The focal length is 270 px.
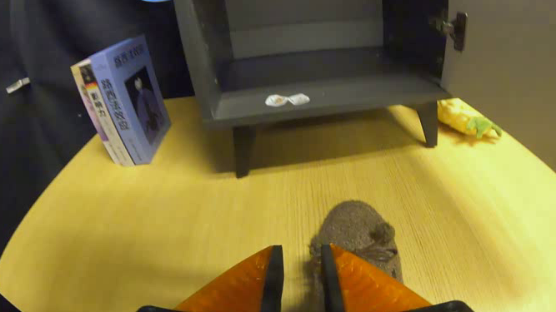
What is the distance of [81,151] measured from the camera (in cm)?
55.8

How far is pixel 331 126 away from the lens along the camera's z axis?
1.669 feet

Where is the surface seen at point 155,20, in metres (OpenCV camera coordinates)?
(-0.324, -0.385, 0.565)

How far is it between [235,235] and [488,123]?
45.3 centimetres

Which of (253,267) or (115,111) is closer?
(253,267)

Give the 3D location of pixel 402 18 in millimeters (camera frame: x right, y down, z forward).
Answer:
(235, -302, 422)

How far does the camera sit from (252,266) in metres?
0.121

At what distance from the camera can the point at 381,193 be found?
35.4 centimetres

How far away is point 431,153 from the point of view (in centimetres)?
40.5

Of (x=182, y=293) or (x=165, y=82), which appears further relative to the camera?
(x=165, y=82)

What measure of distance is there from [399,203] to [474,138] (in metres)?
0.246

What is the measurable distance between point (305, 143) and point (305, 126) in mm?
57

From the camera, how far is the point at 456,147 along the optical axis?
0.403 m

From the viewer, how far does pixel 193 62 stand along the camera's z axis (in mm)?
287

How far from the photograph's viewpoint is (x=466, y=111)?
0.380 m

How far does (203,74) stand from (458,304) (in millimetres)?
329

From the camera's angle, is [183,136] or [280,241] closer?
[280,241]
